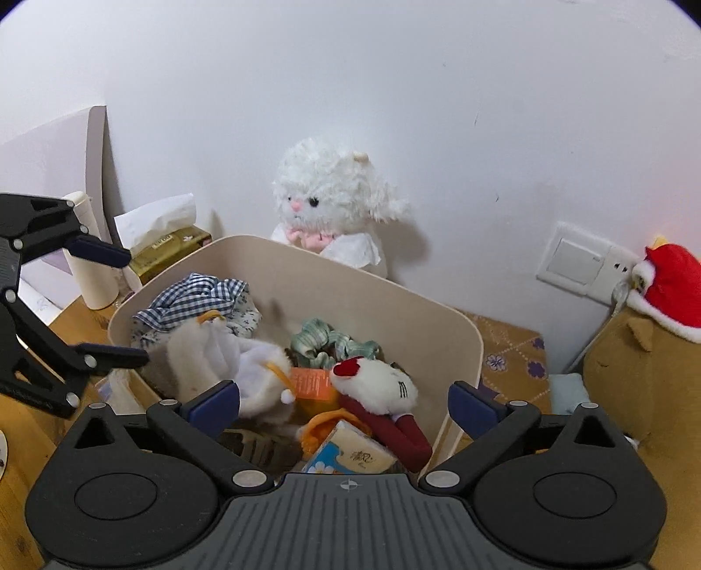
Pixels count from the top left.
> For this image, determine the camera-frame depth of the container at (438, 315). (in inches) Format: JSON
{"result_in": 11.5}
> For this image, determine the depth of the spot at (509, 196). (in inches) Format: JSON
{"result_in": 13.8}
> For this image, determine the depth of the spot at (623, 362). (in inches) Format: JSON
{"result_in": 11.3}
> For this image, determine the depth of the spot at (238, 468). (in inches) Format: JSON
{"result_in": 2.4}
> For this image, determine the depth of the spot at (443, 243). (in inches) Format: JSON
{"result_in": 16.6}
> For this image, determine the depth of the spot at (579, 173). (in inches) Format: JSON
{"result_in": 11.7}
